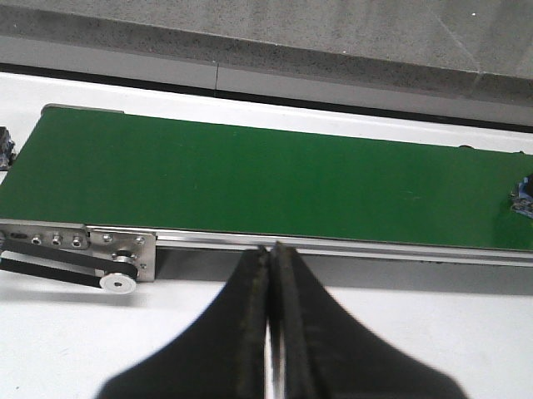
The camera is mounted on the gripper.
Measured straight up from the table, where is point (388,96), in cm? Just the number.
3.1
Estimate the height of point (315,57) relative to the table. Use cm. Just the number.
8.4
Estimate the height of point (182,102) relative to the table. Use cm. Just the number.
0.0
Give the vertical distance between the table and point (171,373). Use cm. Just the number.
27.0
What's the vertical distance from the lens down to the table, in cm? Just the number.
33.3
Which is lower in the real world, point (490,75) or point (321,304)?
point (490,75)
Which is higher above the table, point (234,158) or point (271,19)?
point (271,19)
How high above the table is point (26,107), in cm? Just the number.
0.0
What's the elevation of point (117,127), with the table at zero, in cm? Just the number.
6.8
